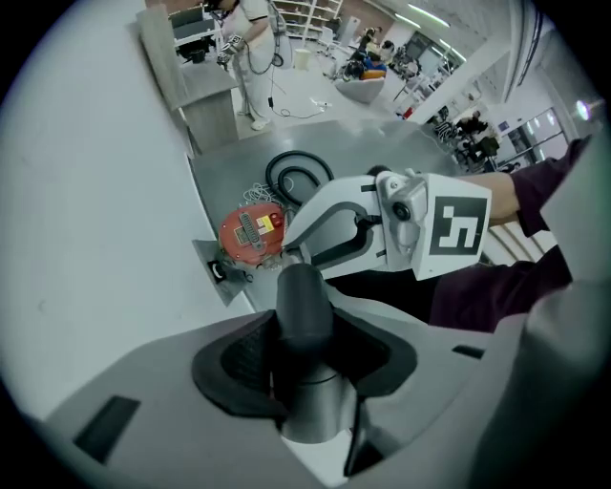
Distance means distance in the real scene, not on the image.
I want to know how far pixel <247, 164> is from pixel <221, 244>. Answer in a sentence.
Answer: Measured in 3D, the distance from pixel <247, 164> to pixel <221, 244> is 0.788 metres.
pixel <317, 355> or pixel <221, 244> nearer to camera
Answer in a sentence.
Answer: Of pixel <221, 244> and pixel <317, 355>, the one nearer the lens is pixel <317, 355>.
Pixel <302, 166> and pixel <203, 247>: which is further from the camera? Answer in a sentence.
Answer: Between pixel <302, 166> and pixel <203, 247>, the more distant from the lens is pixel <302, 166>.
